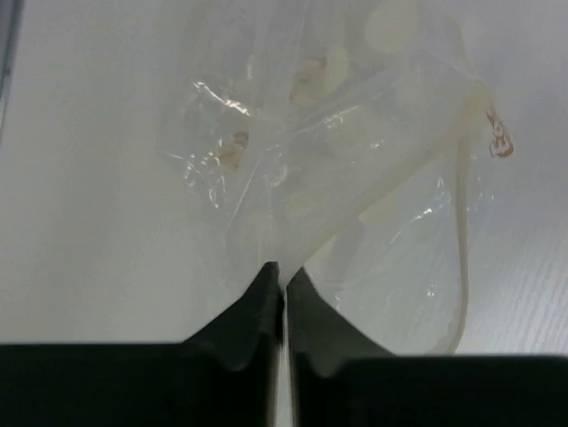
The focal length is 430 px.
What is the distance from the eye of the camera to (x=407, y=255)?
0.895ft

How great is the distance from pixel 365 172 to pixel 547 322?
0.470ft

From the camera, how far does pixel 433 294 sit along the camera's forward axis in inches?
10.62

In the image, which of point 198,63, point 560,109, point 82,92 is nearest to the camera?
point 560,109

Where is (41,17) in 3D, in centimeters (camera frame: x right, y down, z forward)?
(-19.1, -15.4, 33.2)

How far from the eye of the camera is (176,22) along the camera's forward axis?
11.88 inches

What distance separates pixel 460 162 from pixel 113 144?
0.247m

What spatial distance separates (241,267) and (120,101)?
155mm

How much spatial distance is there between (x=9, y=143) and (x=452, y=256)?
35.6 cm

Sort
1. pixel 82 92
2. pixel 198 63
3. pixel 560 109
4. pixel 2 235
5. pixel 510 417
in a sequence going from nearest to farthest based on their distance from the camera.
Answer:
pixel 510 417
pixel 560 109
pixel 198 63
pixel 82 92
pixel 2 235

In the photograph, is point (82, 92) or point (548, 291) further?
point (82, 92)

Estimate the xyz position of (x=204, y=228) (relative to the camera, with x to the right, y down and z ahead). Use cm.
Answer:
(-5.8, 1.1, 30.7)

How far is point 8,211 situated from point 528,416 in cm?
41.3

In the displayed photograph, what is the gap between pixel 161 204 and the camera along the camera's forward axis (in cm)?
31.6

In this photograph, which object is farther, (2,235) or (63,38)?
(2,235)

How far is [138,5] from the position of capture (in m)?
0.309

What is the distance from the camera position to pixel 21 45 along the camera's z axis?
0.339 metres

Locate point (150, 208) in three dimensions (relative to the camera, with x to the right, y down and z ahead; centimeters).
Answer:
(-10.1, -0.4, 31.9)

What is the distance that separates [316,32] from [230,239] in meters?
0.149

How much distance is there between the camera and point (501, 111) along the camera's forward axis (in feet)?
0.832

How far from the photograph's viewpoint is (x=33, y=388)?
0.105 feet

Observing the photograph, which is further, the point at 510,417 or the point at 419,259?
the point at 419,259

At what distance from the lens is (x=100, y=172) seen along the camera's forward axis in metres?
0.328
